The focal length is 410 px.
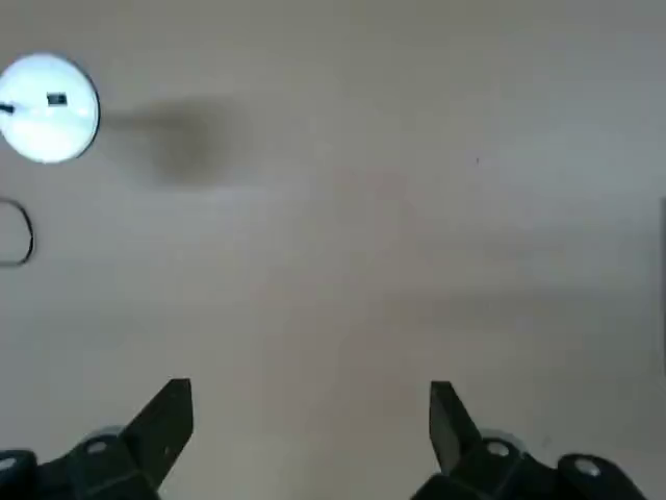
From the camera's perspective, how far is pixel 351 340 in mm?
557

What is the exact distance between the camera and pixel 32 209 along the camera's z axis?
568 millimetres

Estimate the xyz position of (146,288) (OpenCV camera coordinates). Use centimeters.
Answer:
(-26.7, 4.6, 56.9)

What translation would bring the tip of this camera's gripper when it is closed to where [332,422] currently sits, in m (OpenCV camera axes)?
(0.005, 0.186, 0.416)

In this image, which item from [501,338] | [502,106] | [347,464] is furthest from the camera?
[347,464]

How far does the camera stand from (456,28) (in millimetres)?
502

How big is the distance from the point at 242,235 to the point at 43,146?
0.30 m

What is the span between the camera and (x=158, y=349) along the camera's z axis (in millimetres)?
578

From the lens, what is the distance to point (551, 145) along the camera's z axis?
0.51m

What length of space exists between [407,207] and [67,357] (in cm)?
53.8

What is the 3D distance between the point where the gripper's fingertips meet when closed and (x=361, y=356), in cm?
41.5

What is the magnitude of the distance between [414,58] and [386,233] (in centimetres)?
22.5

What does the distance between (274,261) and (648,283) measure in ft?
1.62

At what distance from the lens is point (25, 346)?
1.944ft

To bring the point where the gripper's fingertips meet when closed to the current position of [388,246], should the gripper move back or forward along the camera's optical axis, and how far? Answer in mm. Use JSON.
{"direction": "forward", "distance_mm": 383}

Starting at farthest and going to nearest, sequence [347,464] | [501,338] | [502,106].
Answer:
[347,464] → [501,338] → [502,106]

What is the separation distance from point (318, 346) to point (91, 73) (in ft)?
1.58

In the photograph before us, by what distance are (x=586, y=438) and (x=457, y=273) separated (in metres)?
0.29

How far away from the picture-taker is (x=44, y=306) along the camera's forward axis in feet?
1.91

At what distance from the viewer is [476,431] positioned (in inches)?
4.25

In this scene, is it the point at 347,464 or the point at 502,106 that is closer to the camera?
the point at 502,106

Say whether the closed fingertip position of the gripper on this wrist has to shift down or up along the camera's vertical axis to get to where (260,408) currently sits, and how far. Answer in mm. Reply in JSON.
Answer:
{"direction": "down", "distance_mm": 169}

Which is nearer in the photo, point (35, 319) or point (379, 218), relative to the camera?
point (379, 218)

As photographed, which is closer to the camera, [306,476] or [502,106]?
[502,106]

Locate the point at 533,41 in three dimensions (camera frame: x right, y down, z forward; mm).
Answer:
(247, -267, 498)

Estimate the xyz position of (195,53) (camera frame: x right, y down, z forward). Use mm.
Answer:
(-184, -266, 528)

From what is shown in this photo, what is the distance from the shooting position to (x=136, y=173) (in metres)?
0.55
